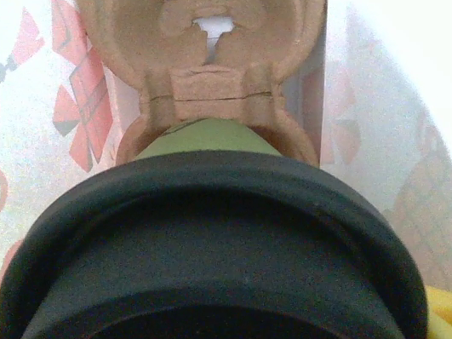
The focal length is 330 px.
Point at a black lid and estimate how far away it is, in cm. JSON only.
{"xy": [214, 249], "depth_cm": 4.9}
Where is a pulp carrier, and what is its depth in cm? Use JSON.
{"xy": [214, 35], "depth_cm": 15.6}
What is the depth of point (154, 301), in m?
0.04
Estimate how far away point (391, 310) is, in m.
0.07
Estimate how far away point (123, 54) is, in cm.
15.1
